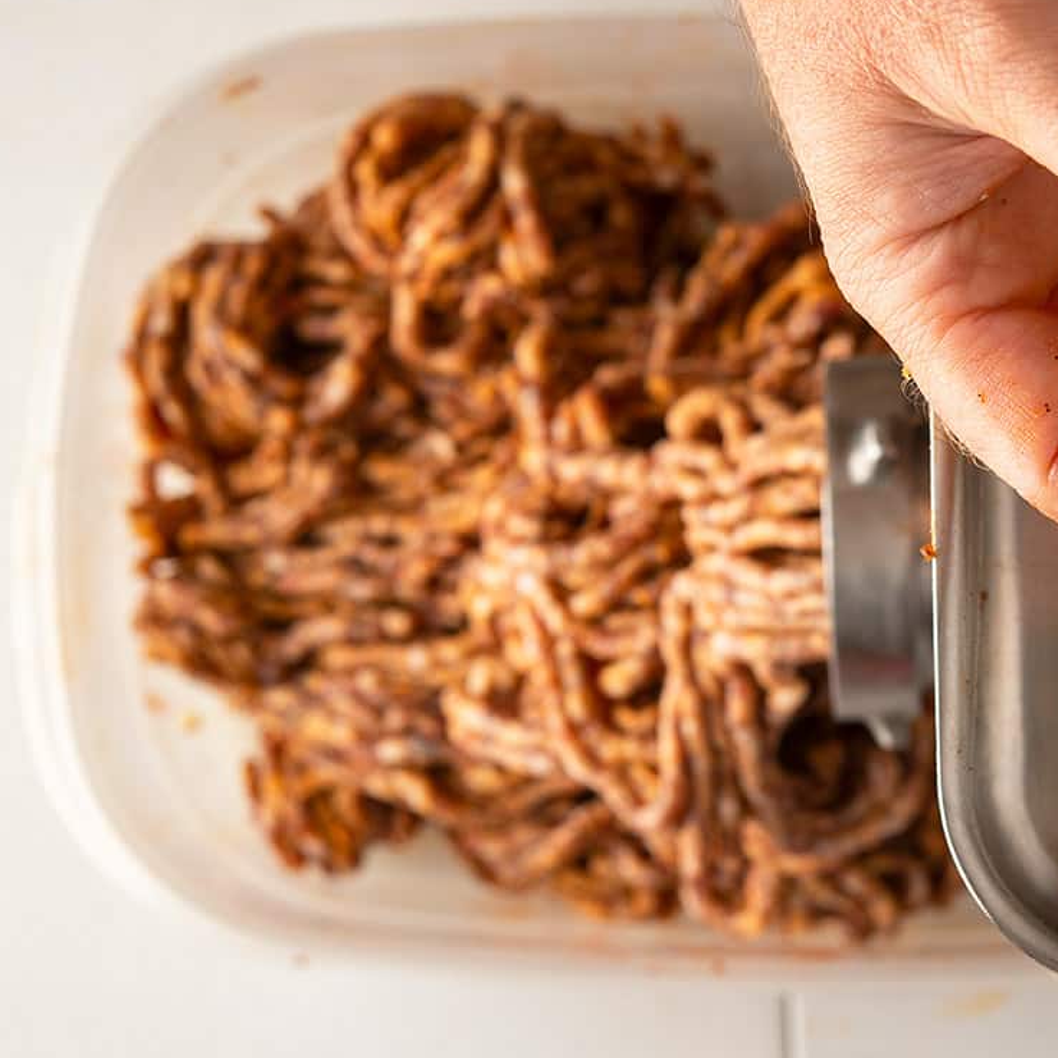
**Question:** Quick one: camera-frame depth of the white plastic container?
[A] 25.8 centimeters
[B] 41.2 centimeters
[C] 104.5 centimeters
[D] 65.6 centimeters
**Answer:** D

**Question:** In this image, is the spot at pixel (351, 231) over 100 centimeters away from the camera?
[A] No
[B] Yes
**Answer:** A

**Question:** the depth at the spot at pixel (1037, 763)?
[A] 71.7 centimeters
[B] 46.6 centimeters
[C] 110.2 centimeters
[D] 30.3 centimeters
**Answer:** B

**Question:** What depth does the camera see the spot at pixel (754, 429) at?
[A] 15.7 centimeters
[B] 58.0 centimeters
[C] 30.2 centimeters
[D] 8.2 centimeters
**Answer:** B

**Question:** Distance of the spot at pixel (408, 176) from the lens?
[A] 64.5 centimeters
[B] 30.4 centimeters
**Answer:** A

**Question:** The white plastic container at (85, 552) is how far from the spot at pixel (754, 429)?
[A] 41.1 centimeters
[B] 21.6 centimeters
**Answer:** B

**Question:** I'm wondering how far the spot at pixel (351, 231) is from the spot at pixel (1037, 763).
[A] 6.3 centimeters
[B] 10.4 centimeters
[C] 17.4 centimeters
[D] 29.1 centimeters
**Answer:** D

